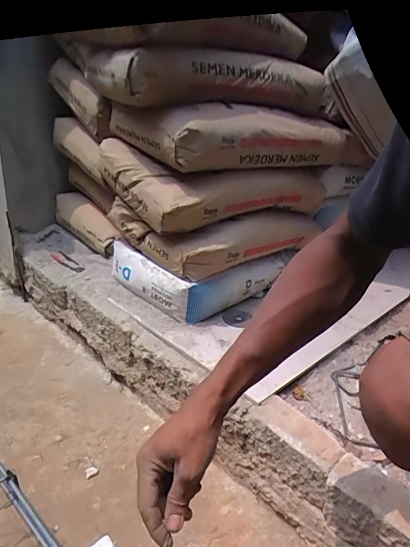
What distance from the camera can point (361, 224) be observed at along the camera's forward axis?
0.379 metres

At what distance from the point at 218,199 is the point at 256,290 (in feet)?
1.021

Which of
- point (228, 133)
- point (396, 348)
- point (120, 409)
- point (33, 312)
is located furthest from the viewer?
point (33, 312)

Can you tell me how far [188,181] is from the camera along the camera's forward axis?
3.101 ft

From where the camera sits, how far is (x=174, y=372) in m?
0.898

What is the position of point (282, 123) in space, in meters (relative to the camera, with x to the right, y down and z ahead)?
(0.202, -0.388, 1.043)

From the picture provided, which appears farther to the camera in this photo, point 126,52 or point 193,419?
point 126,52

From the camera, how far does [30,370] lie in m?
1.183

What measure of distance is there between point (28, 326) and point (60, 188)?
51.4 centimetres

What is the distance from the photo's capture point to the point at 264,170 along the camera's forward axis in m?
1.028

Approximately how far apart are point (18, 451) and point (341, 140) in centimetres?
117.8

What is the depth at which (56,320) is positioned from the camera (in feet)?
4.580

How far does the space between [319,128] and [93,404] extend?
96.9cm

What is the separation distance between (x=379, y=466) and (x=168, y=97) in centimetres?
89.6

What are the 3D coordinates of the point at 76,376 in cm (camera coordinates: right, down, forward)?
(-36.7, 29.6, 115.3)

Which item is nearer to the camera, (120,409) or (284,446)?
(284,446)

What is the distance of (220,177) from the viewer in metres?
0.954

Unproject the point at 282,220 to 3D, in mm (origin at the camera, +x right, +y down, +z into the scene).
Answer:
(217, -149, 1129)

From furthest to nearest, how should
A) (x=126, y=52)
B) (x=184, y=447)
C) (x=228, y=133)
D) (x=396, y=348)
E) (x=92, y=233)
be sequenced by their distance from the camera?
(x=92, y=233)
(x=228, y=133)
(x=126, y=52)
(x=184, y=447)
(x=396, y=348)

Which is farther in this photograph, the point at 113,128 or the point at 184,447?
the point at 113,128

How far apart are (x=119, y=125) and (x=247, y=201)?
0.377 meters

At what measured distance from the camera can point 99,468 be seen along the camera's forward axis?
868 millimetres

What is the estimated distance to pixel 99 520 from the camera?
2.519ft
